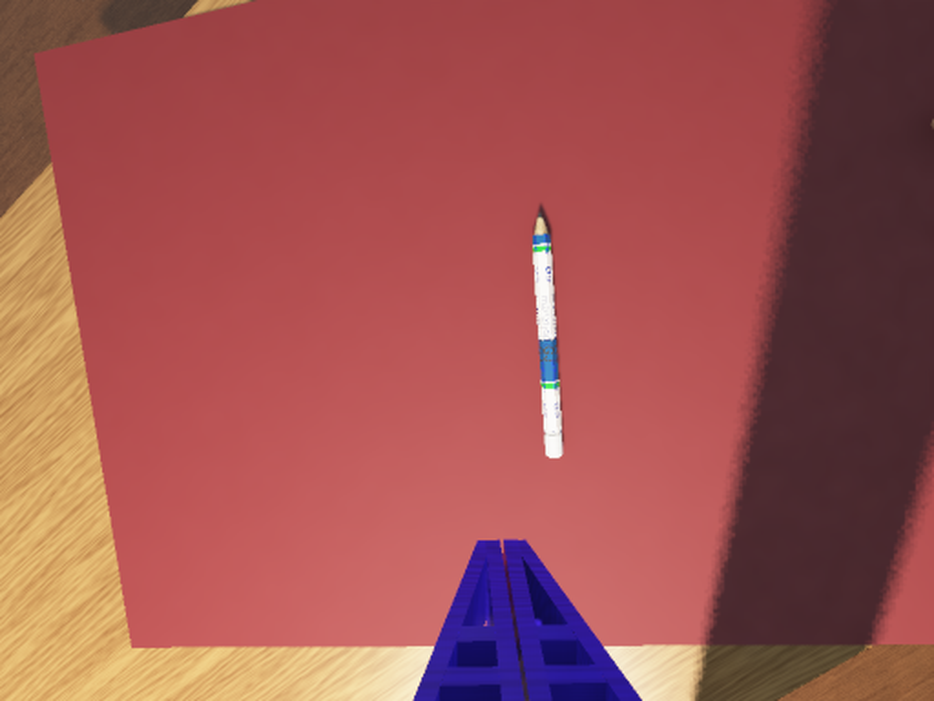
[INFO] the pencil lateral offset from jaws: 4.0 centimeters right
[INFO] fingertip move to the point at (597, 146) (L/R, U/D, F/B): 6.5 centimeters right / 10.2 centimeters up / 20.0 centimeters forward
[INFO] end effector approach offset of the pencil: 17.8 centimeters
[INFO] the point at (252, 125) distance to camera: 31.7 centimeters
[INFO] TCP advance needed to reach the point at (706, 566): 14.8 centimeters
